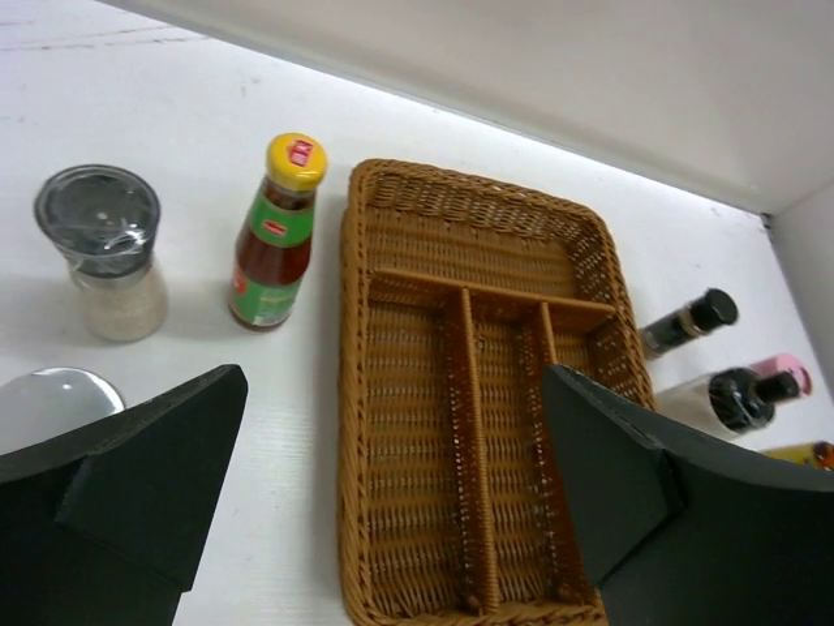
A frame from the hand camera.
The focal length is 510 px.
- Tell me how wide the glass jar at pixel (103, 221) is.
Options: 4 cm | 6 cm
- 6 cm
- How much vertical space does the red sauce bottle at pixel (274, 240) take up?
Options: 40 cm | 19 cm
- 19 cm
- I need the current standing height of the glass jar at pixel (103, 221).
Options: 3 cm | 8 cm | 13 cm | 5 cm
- 13 cm
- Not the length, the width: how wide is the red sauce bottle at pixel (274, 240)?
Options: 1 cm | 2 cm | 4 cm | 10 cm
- 4 cm
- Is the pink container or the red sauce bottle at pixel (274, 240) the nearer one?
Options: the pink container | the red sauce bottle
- the red sauce bottle
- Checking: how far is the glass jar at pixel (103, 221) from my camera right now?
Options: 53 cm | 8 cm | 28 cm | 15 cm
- 28 cm
